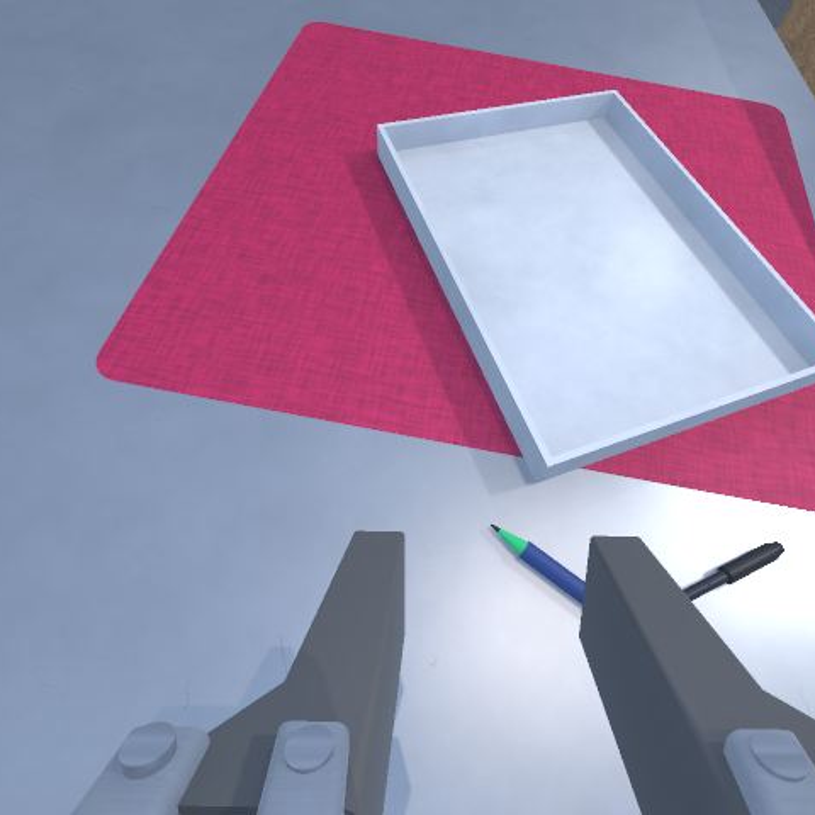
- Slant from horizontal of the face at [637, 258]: 0 deg
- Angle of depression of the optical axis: 62 deg
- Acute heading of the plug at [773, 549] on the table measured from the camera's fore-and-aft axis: 68 deg
